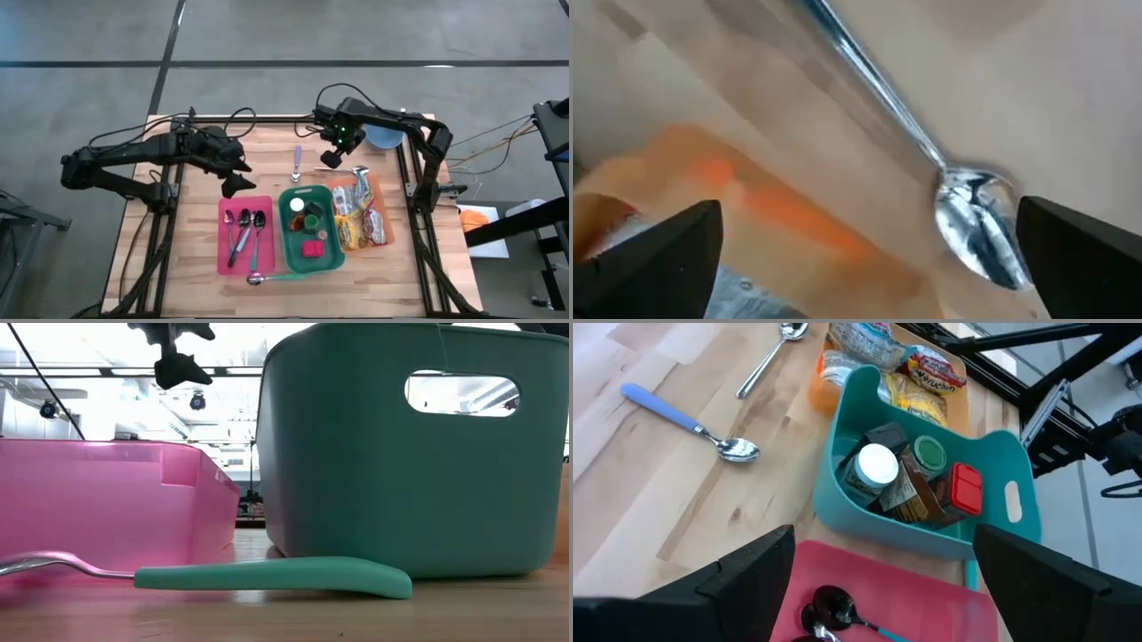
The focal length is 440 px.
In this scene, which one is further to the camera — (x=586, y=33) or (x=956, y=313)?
(x=956, y=313)

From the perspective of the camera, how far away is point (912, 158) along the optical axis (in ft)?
0.66

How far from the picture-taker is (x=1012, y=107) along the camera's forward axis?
18.6cm

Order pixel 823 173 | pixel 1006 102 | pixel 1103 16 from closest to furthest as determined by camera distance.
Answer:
pixel 1103 16 < pixel 1006 102 < pixel 823 173

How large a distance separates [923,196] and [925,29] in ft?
0.26

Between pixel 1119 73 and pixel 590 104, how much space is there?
0.23 meters

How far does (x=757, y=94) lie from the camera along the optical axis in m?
0.19

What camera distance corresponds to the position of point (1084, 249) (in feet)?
0.28

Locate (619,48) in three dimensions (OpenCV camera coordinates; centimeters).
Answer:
(-10.2, -4.8, 18.3)

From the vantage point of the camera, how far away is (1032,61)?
17.5 cm

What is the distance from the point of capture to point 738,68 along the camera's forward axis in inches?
7.28

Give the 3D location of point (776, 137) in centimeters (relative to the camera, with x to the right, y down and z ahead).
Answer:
(-3.7, -1.0, 20.1)

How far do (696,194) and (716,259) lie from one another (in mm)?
75

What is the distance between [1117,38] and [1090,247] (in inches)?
4.64

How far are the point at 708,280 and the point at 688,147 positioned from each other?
104mm

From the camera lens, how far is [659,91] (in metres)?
0.19

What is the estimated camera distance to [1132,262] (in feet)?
0.24

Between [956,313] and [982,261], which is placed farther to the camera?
[956,313]

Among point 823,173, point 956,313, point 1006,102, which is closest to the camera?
point 1006,102

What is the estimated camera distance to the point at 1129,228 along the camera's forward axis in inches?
8.38

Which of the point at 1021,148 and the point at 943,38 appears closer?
the point at 943,38

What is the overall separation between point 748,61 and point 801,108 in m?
0.03

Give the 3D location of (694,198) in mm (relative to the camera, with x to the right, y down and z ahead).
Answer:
(-62, 15, 167)
